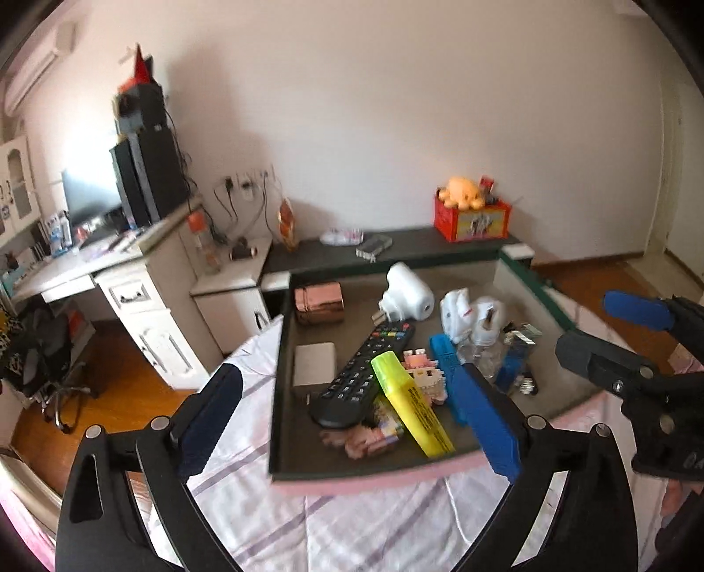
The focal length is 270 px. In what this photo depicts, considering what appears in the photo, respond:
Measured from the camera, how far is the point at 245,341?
1101 mm

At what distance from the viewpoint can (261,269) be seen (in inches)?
39.97

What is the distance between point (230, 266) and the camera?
1040mm

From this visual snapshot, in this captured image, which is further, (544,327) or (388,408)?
(544,327)

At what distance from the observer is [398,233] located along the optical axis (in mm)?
1212

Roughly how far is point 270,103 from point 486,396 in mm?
1202

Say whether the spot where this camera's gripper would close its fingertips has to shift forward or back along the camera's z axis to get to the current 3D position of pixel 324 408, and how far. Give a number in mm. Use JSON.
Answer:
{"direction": "forward", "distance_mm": 53}

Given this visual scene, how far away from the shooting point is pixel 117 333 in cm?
140.8

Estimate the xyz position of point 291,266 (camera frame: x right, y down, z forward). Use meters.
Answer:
(-0.215, -0.092, 1.068)

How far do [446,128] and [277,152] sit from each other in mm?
758

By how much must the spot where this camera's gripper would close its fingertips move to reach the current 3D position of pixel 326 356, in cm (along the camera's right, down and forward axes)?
(-1.7, 2.7, 11.5)

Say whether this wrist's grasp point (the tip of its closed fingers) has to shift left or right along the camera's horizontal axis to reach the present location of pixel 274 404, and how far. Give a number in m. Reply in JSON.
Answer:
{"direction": "left", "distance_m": 0.049}

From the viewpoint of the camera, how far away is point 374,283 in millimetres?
324

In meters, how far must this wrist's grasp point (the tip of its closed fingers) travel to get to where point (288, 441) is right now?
0.096

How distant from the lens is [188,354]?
0.919 metres

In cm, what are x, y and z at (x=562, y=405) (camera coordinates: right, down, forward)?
(20.2, 10.8, 17.3)

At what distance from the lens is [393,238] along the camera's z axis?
116.9 centimetres

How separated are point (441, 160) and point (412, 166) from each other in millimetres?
144

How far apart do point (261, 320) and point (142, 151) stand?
2.655 feet

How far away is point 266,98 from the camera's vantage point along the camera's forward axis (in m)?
0.884

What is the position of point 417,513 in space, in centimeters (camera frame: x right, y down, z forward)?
(5.1, 15.8, 13.7)

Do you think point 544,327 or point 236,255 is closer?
point 544,327

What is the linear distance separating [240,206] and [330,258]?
487 mm

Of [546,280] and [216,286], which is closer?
[216,286]

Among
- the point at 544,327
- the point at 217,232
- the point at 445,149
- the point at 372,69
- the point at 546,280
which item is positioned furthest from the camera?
the point at 546,280

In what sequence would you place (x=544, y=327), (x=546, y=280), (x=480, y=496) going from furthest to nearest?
(x=546, y=280) → (x=544, y=327) → (x=480, y=496)

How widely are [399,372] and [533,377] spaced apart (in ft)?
0.461
